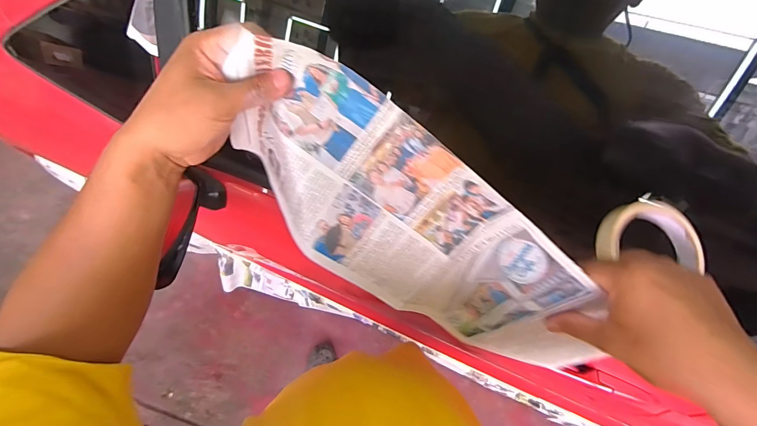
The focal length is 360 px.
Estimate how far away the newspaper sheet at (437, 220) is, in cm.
33.7
